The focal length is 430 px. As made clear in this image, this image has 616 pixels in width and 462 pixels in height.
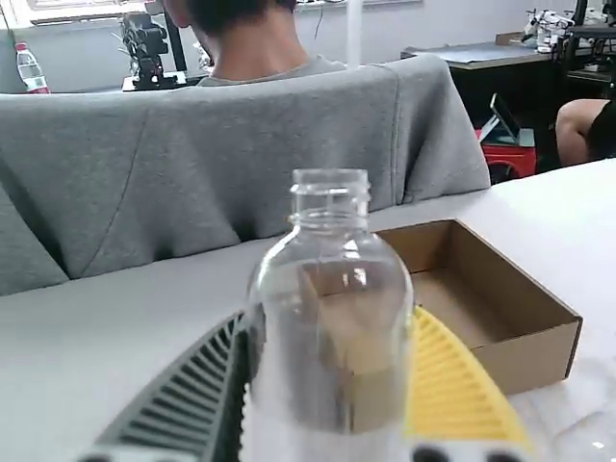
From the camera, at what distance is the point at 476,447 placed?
2.92 inches

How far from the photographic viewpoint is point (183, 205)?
17.55 inches

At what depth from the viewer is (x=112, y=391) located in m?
0.320

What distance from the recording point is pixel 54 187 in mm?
405

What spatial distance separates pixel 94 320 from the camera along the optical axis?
1.306 ft

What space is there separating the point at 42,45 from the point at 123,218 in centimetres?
170.6

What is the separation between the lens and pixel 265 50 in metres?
0.484

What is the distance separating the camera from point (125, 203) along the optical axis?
16.85 inches

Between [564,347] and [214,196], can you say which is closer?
[564,347]

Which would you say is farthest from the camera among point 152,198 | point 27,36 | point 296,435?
point 27,36

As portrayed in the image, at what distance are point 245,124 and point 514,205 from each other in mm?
330

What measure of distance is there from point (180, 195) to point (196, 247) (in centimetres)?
7.0

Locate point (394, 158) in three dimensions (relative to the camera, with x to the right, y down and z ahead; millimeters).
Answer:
(97, -84, 492)

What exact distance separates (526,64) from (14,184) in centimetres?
210.3

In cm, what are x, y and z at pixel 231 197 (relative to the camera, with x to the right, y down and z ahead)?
(-8.2, -3.7, 45.8)

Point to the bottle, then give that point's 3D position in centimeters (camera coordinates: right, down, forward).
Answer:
(329, 308), at (0.5, 1.8, 10.1)

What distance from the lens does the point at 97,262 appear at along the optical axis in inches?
18.02

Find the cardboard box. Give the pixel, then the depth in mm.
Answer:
(534,355), 274 mm

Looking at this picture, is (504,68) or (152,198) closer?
(152,198)
